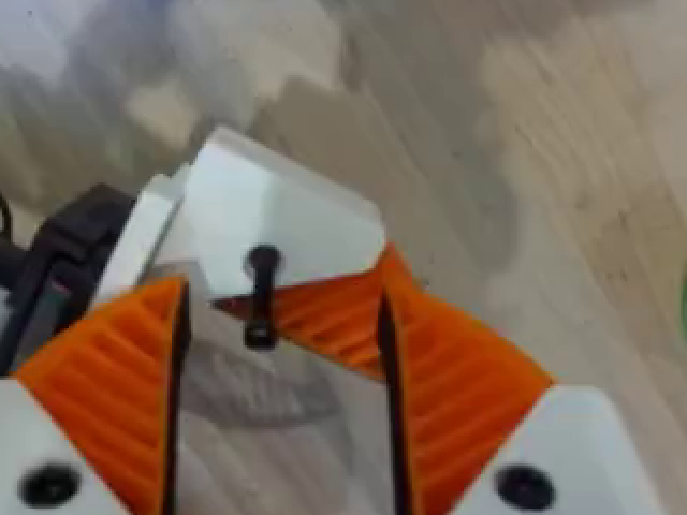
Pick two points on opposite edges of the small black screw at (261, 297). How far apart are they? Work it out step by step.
True span ≈ 2.7 cm
Edge pixels: (260, 348), (263, 245)
Apparent span = √((263 - 260)² + (348 - 245)²) = 103 px
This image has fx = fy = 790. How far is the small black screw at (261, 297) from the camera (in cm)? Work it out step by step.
Distance = focal length × true span / apparent span = 790 × 2.7 / 103 = 20.7 cm
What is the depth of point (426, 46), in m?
0.35
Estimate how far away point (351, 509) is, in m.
0.44
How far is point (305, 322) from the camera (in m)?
0.21
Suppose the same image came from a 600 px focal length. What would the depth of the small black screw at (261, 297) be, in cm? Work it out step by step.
Distance = focal length × true span / apparent span = 600 × 2.7 / 103 = 15.7 cm
